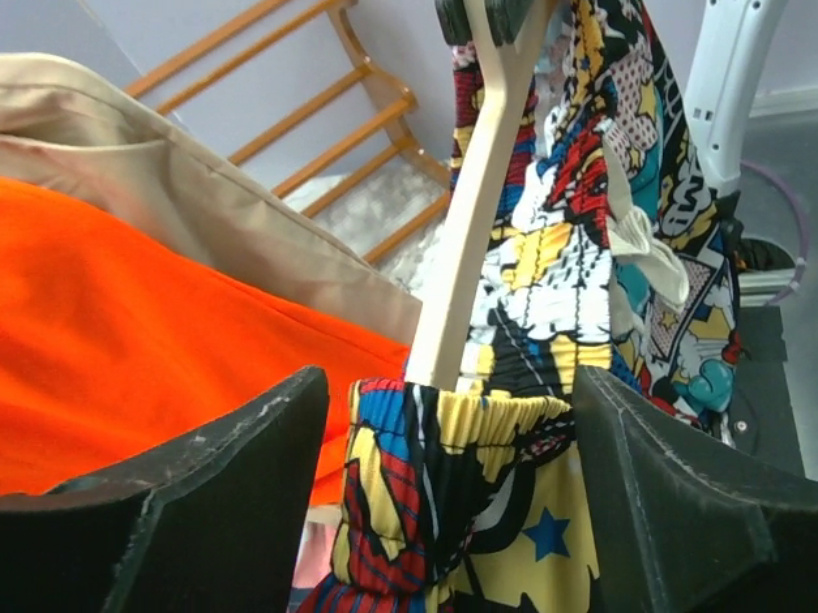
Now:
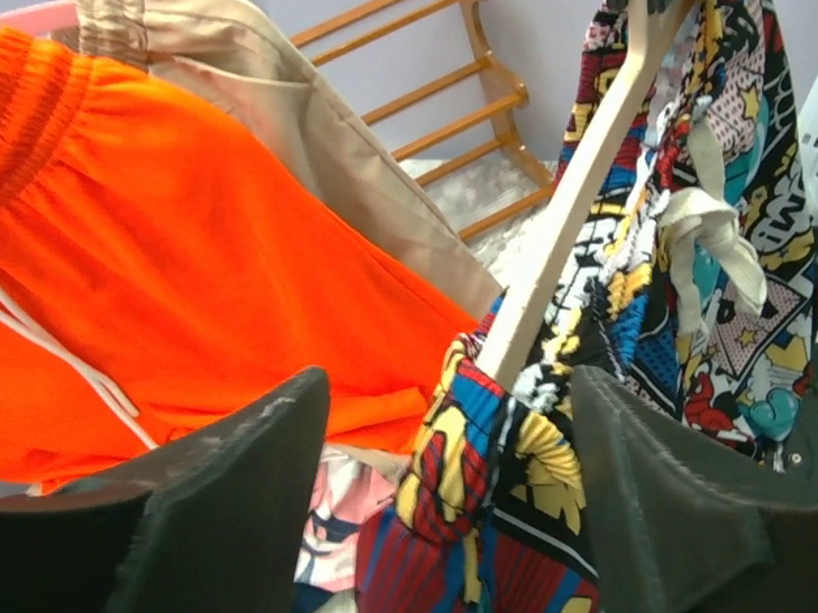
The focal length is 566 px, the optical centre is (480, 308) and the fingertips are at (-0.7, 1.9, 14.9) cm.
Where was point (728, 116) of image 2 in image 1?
[625, 123]
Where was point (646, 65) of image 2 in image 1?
[511, 99]
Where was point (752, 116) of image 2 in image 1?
[647, 112]
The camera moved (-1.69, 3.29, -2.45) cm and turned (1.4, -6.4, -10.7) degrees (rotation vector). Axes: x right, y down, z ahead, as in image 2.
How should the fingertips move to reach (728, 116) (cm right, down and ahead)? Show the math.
Match in image 1: (625, 123)
Lens distortion: small
Without the rotation = (625, 123) rotated by (-1.4, 6.4, 10.7) degrees = (725, 168)
Parallax in y = 168 − 116 = 52 px
Pixels from centre = 168 − 308 = -140 px
Depth = (focal length × move down − pixels from centre × move ahead) / parallax = (566 × 3.29 − (-140) × (-2.45)) / 52 = (1862.14 − 343) / 52 = 1519.14 / 52 = 29.2 cm
Right of the camera = (x − centre x) × depth / focal length = (728 − 480) × 29.2 / 566 = 12.8 cm
Down from the camera = (y − centre y) × depth / focal length = (116 − 308) × 29.2 / 566 = -9.9 cm
From the fingertips = (right, down, depth) − fingertips = (12.8, -9.9, 29.2) − (-0.7, 1.9, 14.9) = (13.5, -11.8, 14.3) cm
Between the fingers? no
